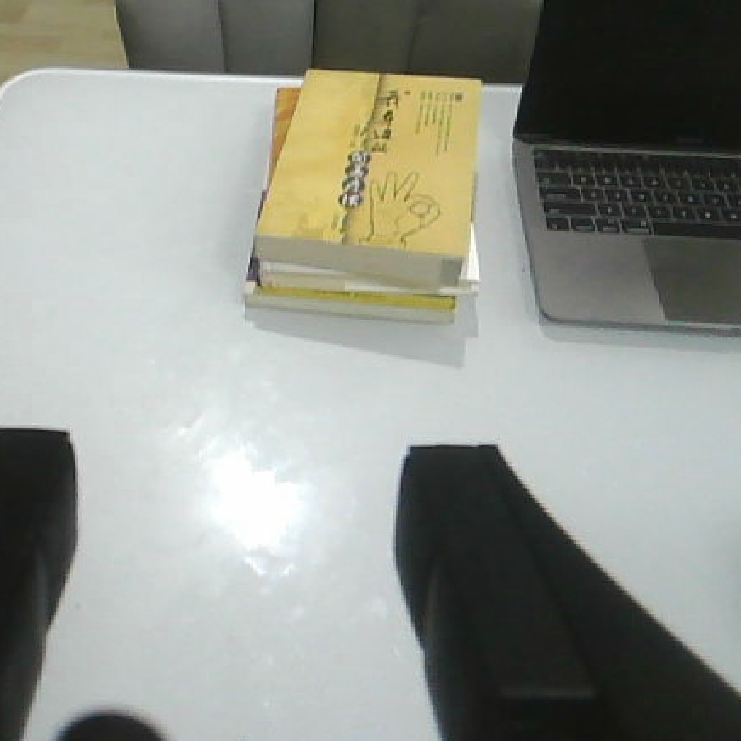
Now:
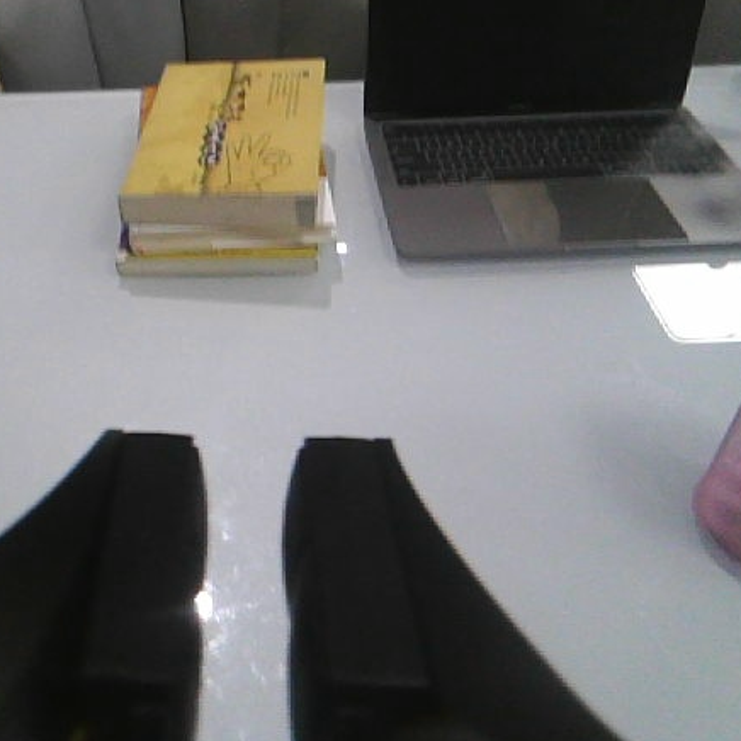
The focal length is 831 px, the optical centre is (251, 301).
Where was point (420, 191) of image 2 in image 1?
[570, 239]
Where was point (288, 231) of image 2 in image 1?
[428, 284]
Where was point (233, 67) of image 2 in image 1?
[379, 79]
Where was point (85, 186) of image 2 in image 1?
[213, 190]
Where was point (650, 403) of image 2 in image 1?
out of view
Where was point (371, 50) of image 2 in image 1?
[533, 61]
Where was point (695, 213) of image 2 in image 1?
out of view
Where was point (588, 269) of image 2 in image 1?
out of view
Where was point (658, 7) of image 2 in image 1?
out of view
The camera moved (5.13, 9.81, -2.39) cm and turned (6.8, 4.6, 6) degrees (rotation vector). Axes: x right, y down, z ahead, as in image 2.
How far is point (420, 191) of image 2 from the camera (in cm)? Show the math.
In image 1: (570, 239)
Lens distortion: small
Without the rotation = (570, 239) rotated by (-6.8, -4.6, -6) degrees = (492, 309)
Parallax in y = 309 - 191 = 118 px
Pixels from centre = 309 - 301 = 8 px
Depth = (focal length × move down - pixels from centre × move ahead) / parallax = (831 × 9.81 - 8 × (-2.39)) / 118 = (8152.11 - (-19.12)) / 118 = 8171.23 / 118 = 69.2 cm
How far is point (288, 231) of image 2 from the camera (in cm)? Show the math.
In image 1: (428, 284)
Lens distortion: small
Without the rotation = (428, 284) rotated by (-6.8, -4.6, -6) degrees = (362, 368)
Parallax in y = 368 - 231 = 137 px
Pixels from centre = 368 - 301 = 67 px
Depth = (focal length × move down - pixels from centre × move ahead) / parallax = (831 × 9.81 - 67 × (-2.39)) / 137 = (8152.11 - (-160.13)) / 137 = 8312.24 / 137 = 60.7 cm
